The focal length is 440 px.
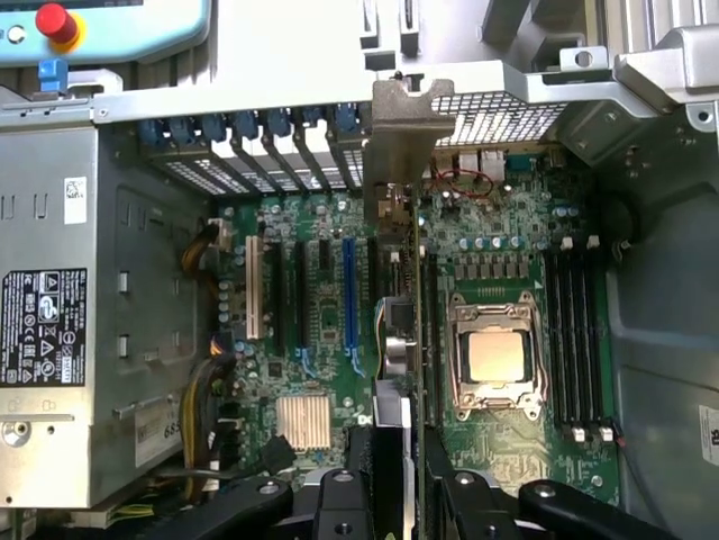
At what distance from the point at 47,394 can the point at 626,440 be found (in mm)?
387

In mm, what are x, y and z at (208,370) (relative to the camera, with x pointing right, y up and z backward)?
(-103, -66, -303)

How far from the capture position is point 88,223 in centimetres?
24.3

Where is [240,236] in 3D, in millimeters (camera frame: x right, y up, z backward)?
(-103, 34, -388)

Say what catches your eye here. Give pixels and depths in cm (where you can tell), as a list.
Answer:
- red button (56, 19): 38.2 cm
- green motherboard (325, 338): 37.3 cm
- gpu (396, 338)
- CPU socket (493, 358): 35.2 cm

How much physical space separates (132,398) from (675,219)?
13.54 inches

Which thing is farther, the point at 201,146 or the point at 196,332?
the point at 196,332

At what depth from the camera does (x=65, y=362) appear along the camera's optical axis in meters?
0.237

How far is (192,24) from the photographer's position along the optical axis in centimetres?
39.6

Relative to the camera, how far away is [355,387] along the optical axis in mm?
368

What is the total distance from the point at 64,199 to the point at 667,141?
1.119 ft

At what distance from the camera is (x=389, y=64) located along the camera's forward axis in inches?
14.82

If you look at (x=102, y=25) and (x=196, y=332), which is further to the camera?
(x=102, y=25)

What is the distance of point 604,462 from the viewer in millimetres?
344

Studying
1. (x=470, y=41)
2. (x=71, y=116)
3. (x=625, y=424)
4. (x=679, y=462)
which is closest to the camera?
(x=71, y=116)

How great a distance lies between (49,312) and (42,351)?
22mm

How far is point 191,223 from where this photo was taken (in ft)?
1.174

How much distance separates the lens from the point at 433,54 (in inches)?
15.72
